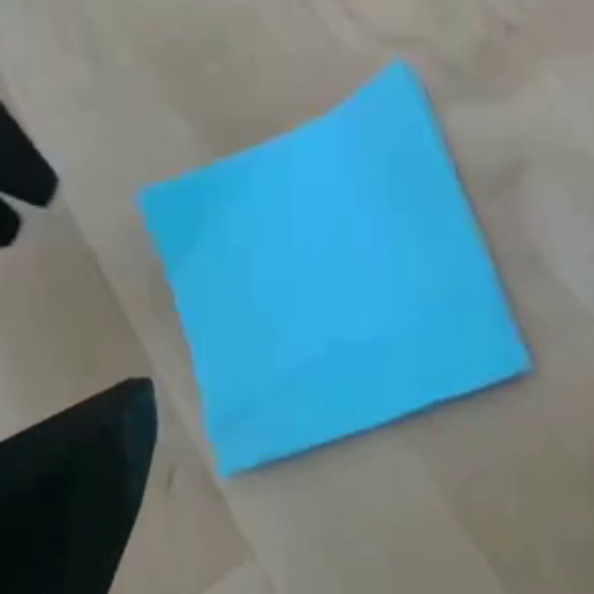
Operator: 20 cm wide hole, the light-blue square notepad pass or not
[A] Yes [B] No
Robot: A
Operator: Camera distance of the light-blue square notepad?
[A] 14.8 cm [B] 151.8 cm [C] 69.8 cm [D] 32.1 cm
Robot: A
